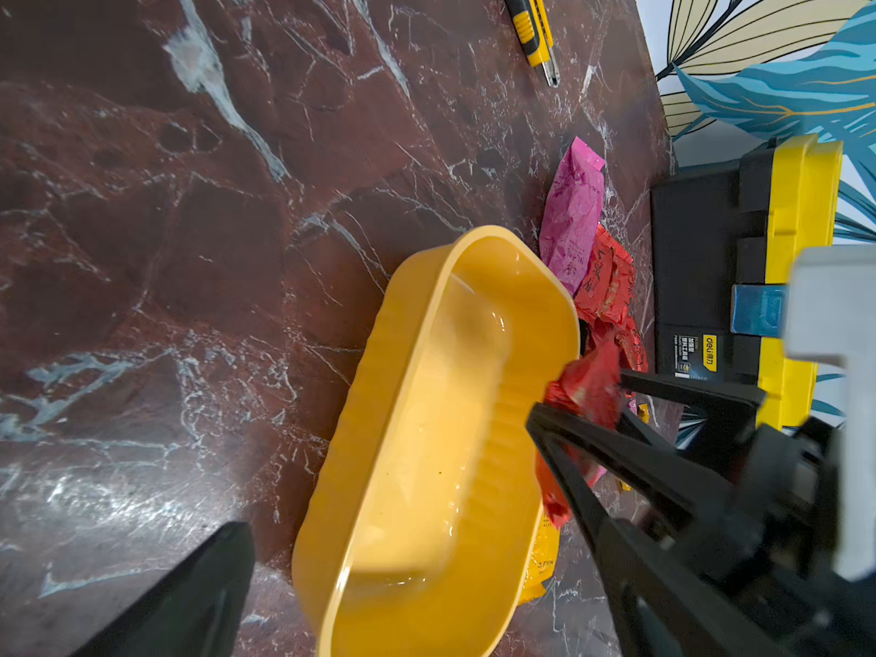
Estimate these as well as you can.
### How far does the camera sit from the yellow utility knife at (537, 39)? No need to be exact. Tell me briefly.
I'd estimate 30 centimeters.

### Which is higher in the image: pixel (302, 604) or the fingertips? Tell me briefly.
In the image, the fingertips appear higher than pixel (302, 604).

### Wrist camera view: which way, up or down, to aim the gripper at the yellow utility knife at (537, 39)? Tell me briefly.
The gripper should go up.

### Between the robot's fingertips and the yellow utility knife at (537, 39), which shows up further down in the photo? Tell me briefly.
In the photo, the robot's fingertips appear further down.

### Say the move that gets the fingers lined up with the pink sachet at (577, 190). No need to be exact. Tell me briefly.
Shift 14 centimeters to the right and 4 centimeters up.

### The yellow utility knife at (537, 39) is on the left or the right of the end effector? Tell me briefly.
I'm going with right.

